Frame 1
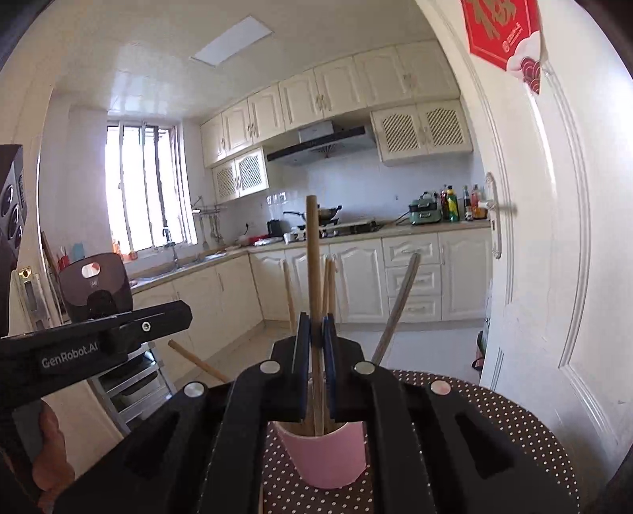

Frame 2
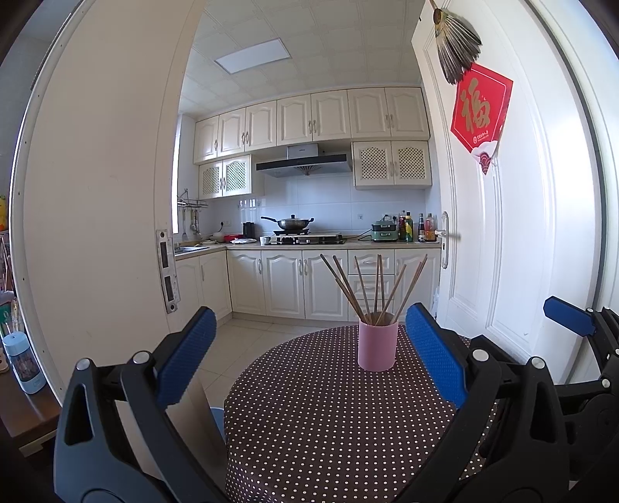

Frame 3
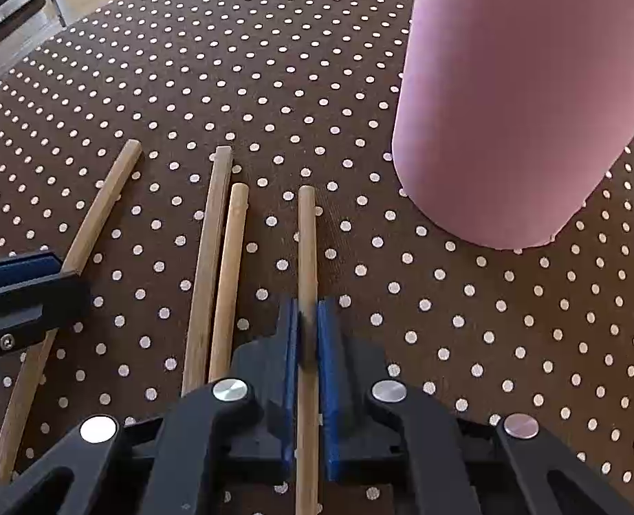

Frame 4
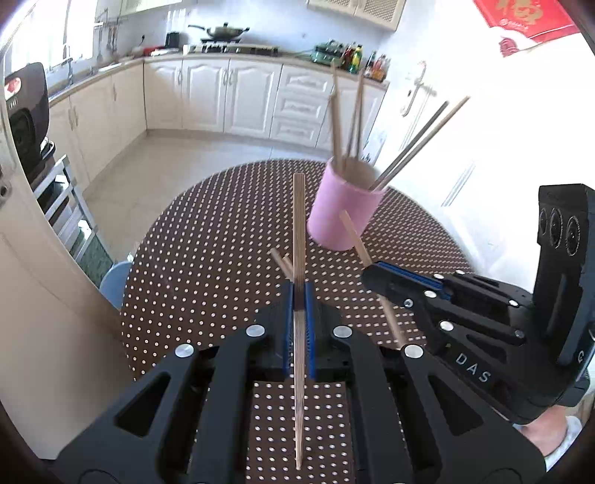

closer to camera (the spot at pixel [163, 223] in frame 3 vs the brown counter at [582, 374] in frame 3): The brown counter at [582, 374] in frame 3
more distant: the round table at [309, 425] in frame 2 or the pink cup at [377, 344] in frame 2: The pink cup
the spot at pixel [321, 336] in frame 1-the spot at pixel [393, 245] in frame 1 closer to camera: The spot at pixel [321, 336] in frame 1
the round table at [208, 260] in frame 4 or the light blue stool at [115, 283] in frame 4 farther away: The light blue stool
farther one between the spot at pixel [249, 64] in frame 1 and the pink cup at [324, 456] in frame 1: The spot at pixel [249, 64] in frame 1
